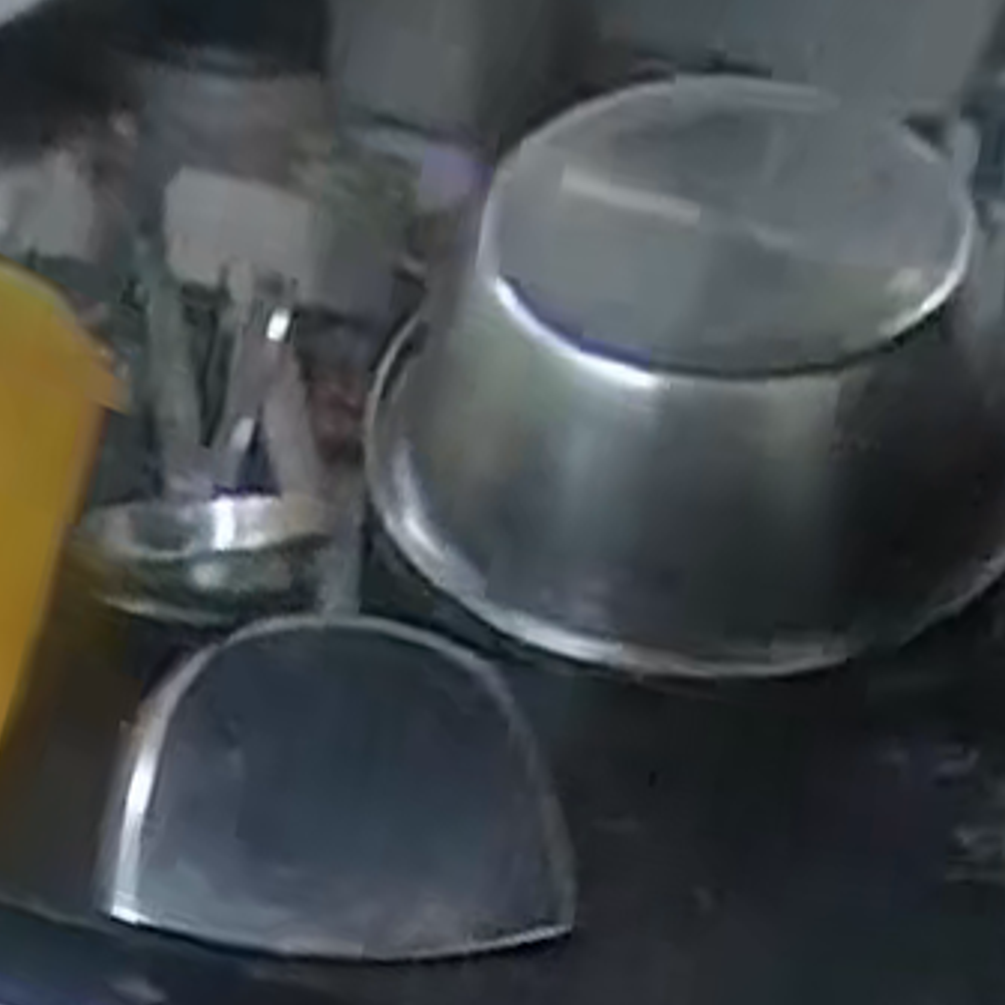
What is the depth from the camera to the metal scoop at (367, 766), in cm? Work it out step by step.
Edge pixels: (101, 850), (573, 847)
Physical size across the view ≈ 12.6 cm
Apparent size = √((573 − 101)² + (850 − 847)²) = 472 px
Focal length ≈ 2160 px
Depth = focal length × physical size ÷ apparent size = 2160 × 12.6 ÷ 472 = 57.7 cm
